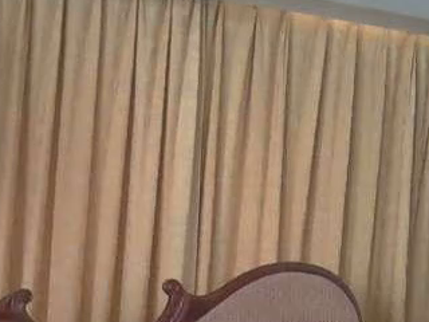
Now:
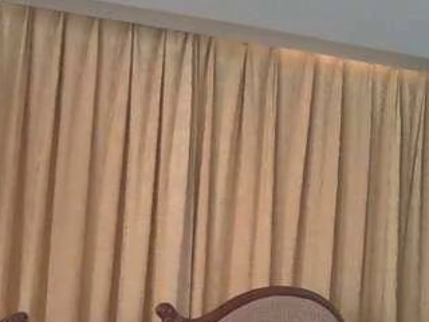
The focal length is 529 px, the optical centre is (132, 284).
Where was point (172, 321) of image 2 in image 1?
[179, 298]
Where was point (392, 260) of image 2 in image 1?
[403, 235]
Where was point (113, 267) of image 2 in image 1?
[117, 242]
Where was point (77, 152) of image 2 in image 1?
[80, 123]
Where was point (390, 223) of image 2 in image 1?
[402, 196]
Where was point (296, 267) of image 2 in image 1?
[306, 242]
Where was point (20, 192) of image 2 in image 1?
[22, 165]
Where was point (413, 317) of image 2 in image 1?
[423, 293]
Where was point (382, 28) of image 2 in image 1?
out of view
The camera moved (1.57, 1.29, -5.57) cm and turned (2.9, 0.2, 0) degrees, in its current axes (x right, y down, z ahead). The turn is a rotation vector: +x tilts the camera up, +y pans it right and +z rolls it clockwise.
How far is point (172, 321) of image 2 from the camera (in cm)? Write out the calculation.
Match in image 1: (179, 298)
Lens distortion: small
With the camera's turn undone = (179, 298) rotated by (-2.9, -0.2, 0) degrees = (177, 325)
Shift in x = 177 - 172 = 5 px, too small to triangulate
Estimated depth ≈ 206.8 cm
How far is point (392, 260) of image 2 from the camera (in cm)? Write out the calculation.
Match in image 1: (403, 235)
Lens distortion: small
With the camera's turn undone = (403, 235) rotated by (-2.9, -0.2, 0) degrees = (400, 262)
Shift in x = 400 - 392 = 8 px, too small to triangulate
Estimated depth ≈ 280.3 cm
